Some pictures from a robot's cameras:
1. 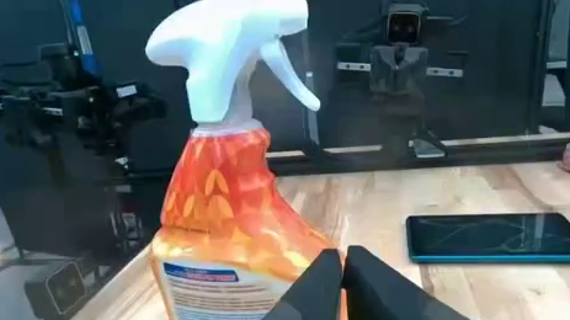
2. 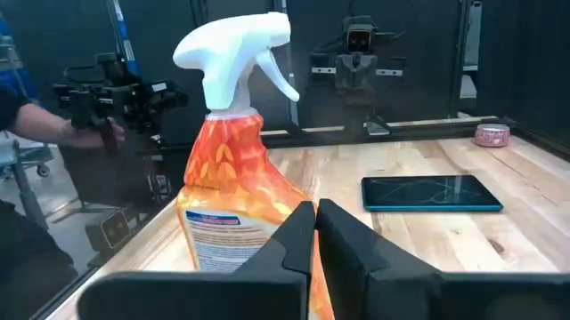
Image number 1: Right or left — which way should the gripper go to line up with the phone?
Right.
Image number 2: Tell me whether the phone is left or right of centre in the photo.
Right.
